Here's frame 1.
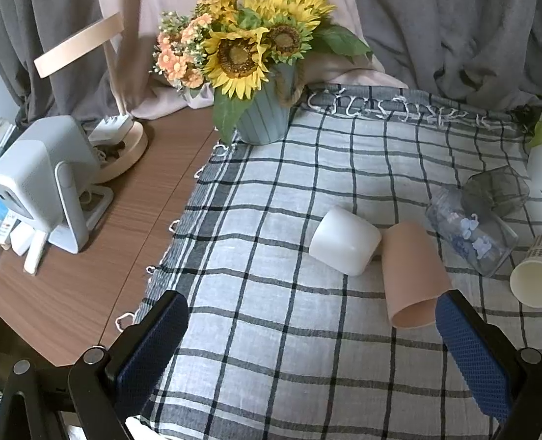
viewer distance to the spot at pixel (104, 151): 53 cm.
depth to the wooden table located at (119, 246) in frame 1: 43 cm.
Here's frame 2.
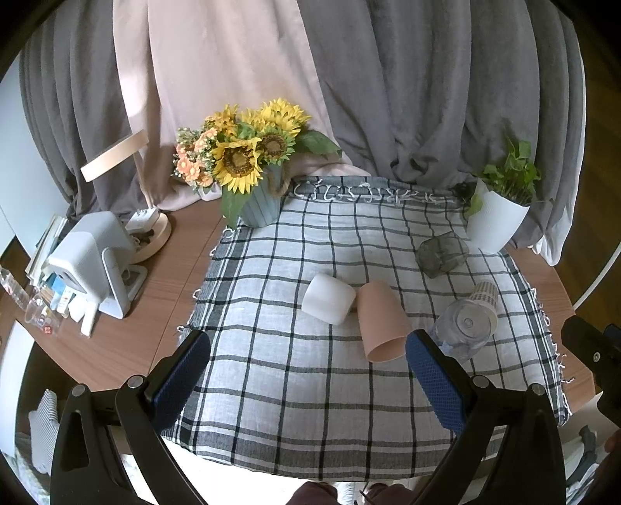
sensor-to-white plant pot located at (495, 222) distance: 38 cm.
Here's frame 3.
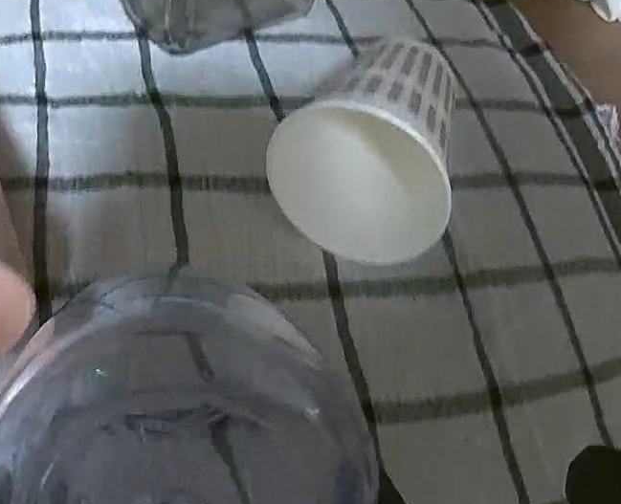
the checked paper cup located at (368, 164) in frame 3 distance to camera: 22 cm.
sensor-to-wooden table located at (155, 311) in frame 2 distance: 39 cm.
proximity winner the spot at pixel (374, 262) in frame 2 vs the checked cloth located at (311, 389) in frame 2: The checked cloth located at (311, 389) in frame 2.
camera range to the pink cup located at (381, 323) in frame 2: 29 cm.
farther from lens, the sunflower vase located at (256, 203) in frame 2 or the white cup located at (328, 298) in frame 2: The sunflower vase.
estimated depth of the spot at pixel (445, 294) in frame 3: 25 cm.
